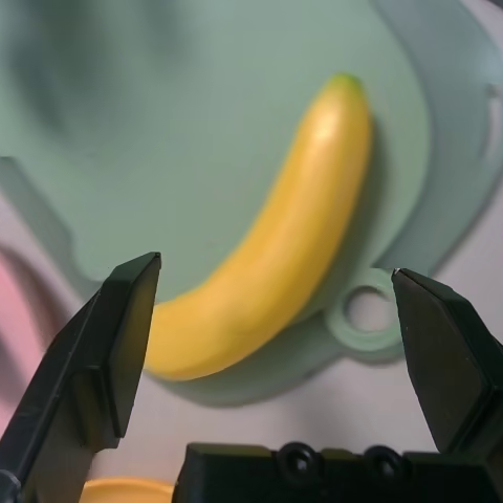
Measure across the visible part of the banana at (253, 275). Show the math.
True size: about 12.5 cm
Edge pixels: (174, 379), (369, 124)
Apparent size = sqrt((369 - 174)^2 + (379 - 124)^2) = 321 px
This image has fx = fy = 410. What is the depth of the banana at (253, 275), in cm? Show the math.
Depth = focal length * true size / apparent size = 410 * 12.5 / 321 = 16.0 cm
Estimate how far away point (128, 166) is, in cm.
21.0
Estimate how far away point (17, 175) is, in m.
0.237
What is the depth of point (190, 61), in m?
0.195
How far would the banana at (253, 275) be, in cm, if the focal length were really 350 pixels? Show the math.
Depth = focal length * true size / apparent size = 350 * 12.5 / 321 = 13.6 cm
